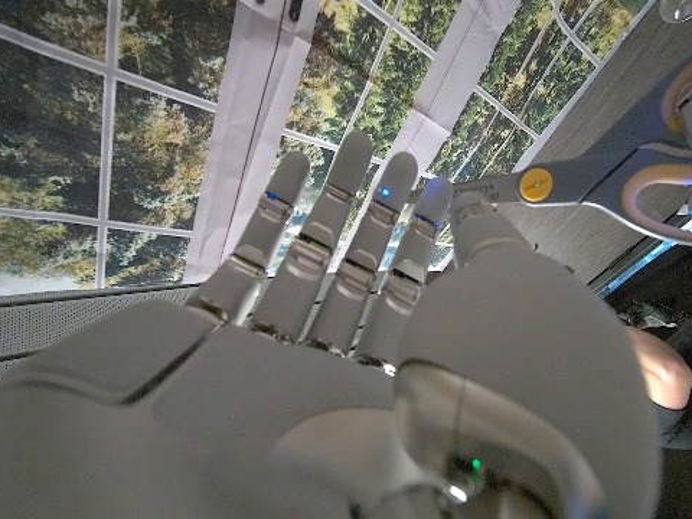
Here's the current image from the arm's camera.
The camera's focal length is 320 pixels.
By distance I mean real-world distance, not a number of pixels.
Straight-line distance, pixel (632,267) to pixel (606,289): 15.6 centimetres.
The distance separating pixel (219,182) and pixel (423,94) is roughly 40.1 centimetres.
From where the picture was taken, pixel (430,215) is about 13.1 centimetres away.
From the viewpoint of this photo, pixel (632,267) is 146.1 centimetres away.
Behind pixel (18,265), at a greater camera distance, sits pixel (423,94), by 13.1 centimetres.
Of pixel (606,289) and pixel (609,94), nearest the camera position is pixel (609,94).
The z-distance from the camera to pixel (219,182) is 53.4 centimetres.
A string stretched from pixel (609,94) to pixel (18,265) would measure 190.8 centimetres.
